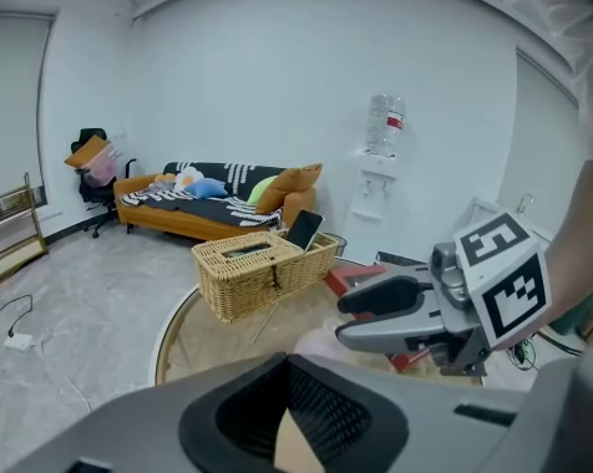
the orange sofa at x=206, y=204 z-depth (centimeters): 128.4
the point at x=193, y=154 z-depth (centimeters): 179.7
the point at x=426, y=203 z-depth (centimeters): 150.5
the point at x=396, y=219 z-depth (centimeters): 160.7
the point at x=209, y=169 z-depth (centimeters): 175.4
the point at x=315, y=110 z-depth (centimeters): 147.0
